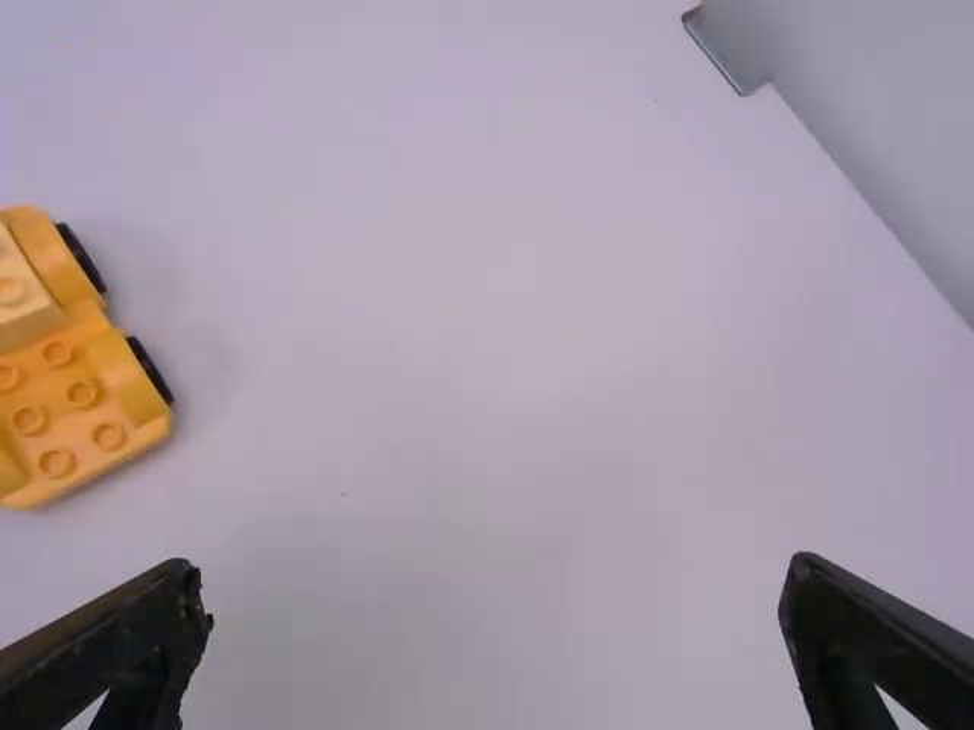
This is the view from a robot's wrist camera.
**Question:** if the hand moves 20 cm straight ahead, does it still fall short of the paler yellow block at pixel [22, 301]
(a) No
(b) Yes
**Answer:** a

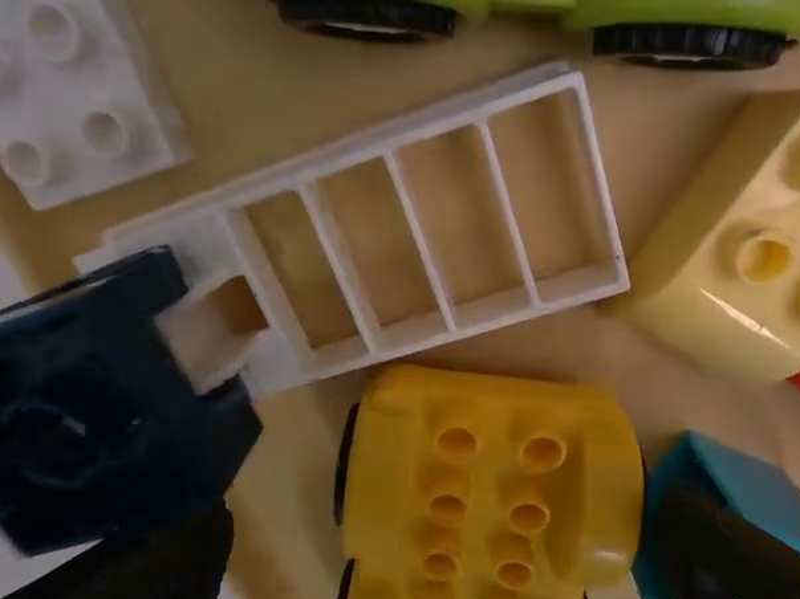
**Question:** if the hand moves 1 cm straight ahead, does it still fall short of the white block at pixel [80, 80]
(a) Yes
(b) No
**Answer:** a

